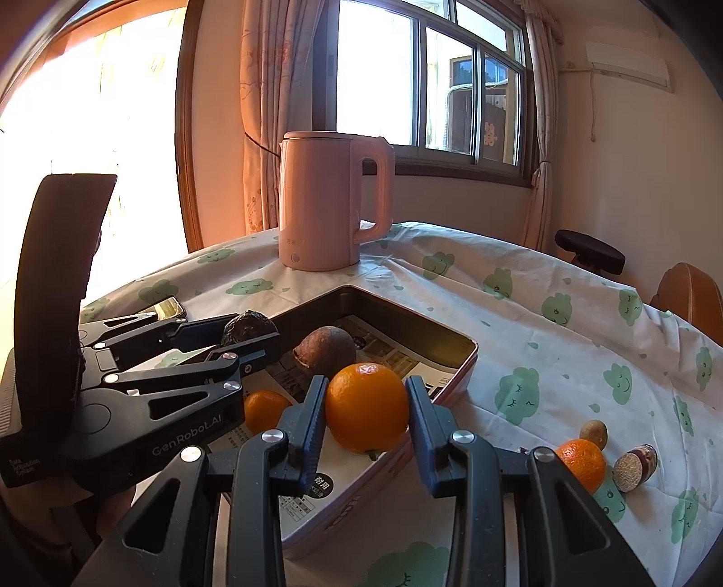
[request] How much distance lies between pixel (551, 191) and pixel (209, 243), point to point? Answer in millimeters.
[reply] It's about 2376 mm.
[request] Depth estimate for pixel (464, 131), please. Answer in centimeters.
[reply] That's 143.7 cm.
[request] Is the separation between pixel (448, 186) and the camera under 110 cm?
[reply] No.
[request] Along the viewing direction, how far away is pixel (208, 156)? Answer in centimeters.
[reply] Approximately 78.3 cm.
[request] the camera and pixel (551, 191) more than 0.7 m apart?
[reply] Yes.
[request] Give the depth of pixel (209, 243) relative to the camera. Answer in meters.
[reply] The depth is 0.955 m.
